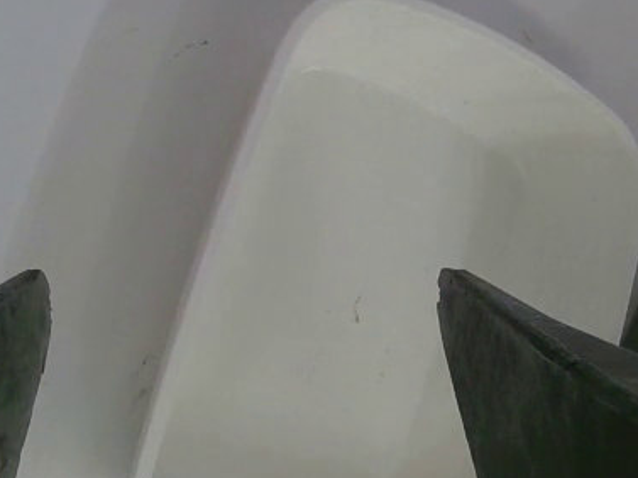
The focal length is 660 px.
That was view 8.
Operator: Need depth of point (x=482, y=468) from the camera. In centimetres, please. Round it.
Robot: around 13cm
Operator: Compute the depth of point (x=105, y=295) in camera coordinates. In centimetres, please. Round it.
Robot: around 36cm
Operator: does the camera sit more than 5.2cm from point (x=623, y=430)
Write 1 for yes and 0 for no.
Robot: 1
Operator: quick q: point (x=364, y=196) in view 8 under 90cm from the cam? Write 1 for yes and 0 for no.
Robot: 1
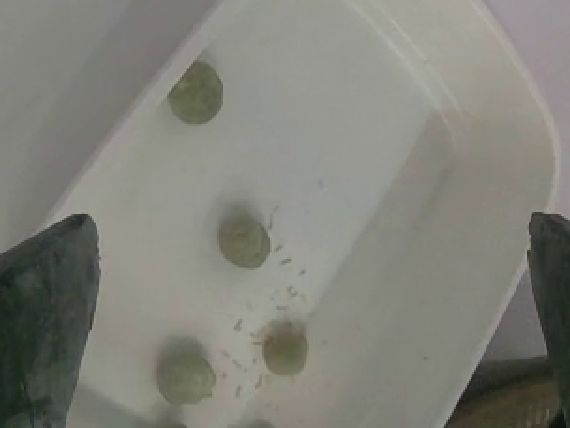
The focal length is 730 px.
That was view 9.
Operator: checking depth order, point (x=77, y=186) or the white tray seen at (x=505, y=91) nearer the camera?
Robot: point (x=77, y=186)
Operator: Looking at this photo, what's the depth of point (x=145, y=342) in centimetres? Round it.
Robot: around 43cm
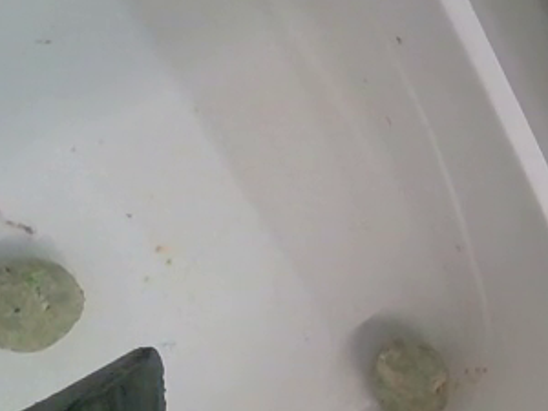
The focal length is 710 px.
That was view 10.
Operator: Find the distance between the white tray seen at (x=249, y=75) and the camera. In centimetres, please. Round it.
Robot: around 26cm
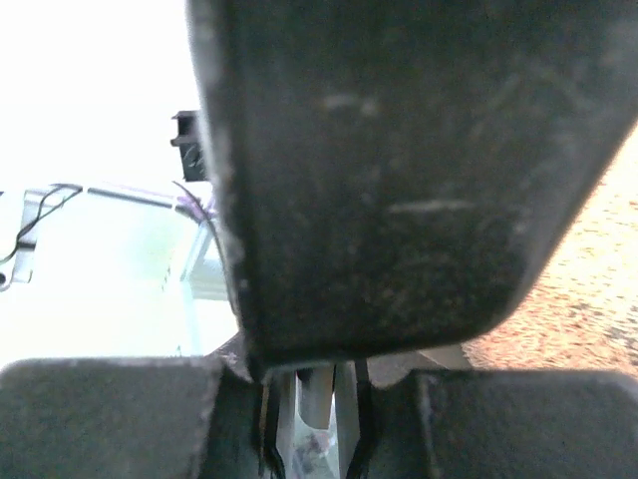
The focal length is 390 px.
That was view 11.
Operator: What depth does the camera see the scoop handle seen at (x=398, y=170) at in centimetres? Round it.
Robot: around 5cm
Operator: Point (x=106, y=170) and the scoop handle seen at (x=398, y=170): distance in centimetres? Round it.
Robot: around 83cm
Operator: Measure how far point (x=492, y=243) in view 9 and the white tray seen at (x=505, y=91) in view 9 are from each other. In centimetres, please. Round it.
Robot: around 11cm
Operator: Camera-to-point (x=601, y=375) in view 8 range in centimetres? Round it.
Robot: around 9cm
